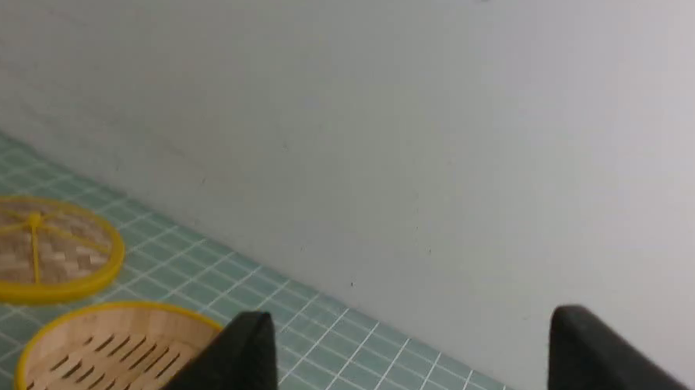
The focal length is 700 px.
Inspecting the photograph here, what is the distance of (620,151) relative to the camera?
2.645 ft

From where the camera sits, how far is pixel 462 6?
32.79 inches

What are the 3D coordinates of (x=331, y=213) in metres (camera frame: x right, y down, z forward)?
(-0.022, 0.026, 1.003)

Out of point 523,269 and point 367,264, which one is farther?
point 367,264

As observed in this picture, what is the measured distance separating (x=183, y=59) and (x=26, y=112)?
0.343m

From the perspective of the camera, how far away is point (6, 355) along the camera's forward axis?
0.769 metres

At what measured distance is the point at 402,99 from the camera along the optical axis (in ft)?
2.955

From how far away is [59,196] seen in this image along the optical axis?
1099mm

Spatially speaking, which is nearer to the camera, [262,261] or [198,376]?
[198,376]

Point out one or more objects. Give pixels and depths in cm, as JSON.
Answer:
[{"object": "basket", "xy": [50, 359], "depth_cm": 72.5}, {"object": "white wall", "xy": [415, 79], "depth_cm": 88.6}]

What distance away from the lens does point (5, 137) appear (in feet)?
4.016

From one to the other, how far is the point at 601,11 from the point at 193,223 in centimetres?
67.2

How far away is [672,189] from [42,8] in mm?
936

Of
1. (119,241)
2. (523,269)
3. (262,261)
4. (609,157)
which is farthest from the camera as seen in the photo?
(262,261)

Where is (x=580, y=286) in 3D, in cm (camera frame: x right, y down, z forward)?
(29.2, 11.5, 87.6)

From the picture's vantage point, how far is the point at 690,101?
75.9 cm

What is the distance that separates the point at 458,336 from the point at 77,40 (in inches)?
28.33

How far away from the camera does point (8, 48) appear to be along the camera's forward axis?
3.820 feet
